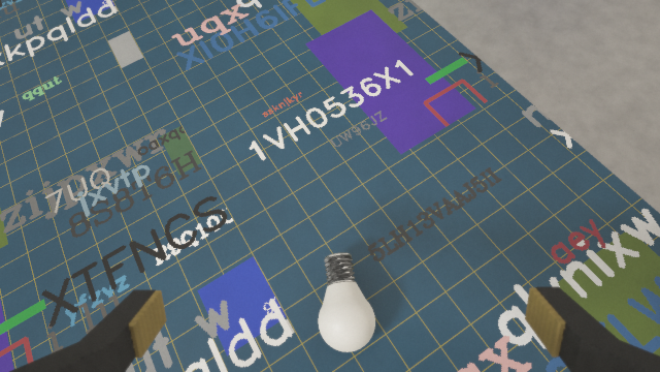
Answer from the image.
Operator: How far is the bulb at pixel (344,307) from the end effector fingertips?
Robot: 5.8 centimetres
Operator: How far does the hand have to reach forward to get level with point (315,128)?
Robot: 14.3 centimetres
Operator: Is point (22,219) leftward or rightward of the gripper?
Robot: left
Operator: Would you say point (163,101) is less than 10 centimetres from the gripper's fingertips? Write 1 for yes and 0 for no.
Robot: 0
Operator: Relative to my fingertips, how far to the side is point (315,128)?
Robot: left: 1.6 centimetres
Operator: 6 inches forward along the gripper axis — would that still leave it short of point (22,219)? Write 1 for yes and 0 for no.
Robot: 0
